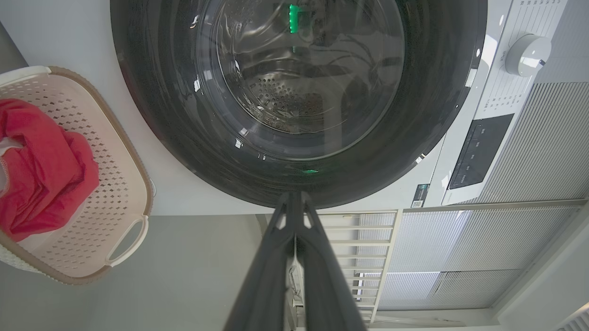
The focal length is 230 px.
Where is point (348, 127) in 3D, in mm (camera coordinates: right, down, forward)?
(100, -68, 424)

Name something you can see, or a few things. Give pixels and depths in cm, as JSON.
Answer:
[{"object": "door", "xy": [181, 136], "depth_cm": 39.5}, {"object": "white dial", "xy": [525, 54], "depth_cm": 35.9}]

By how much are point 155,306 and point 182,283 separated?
0.459 ft

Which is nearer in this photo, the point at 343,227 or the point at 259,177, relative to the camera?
the point at 259,177

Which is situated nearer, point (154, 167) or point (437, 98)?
point (437, 98)

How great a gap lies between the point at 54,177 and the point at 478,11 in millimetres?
598

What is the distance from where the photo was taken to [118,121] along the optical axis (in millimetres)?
421

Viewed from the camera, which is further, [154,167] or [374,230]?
[374,230]

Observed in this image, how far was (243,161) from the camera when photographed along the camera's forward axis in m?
0.429

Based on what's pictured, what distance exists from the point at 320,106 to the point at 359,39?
0.122 meters

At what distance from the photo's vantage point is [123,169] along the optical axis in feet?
1.514

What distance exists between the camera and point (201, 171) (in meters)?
0.425

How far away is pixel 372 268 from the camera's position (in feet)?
7.035

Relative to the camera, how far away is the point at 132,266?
0.589 meters

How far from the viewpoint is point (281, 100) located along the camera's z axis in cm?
43.2

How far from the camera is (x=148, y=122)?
380 millimetres

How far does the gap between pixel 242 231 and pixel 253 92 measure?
118.8 cm

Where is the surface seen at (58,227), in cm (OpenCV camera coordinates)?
(-38.5, 10.0, 35.3)
